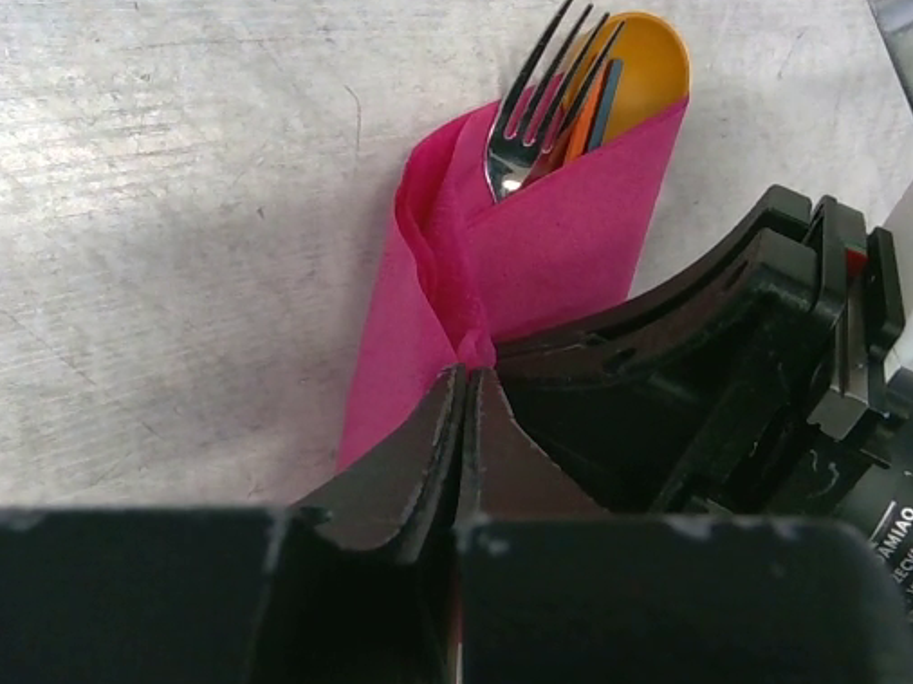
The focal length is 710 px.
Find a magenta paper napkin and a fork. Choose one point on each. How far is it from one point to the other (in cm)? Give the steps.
Magenta paper napkin: pixel (479, 271), depth ≈ 22.0 cm
Fork: pixel (520, 138), depth ≈ 22.6 cm
Gap across the image ≈ 4.5 cm
Depth gap = 22.6 - 22.0 = 0.6 cm
Straight-line distance = √(gap across the image² + depth gap²) = √(4.5² + 0.6²) = 4.5 cm
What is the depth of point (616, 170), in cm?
23.0
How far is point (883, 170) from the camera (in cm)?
30.6
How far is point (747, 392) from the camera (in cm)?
13.8
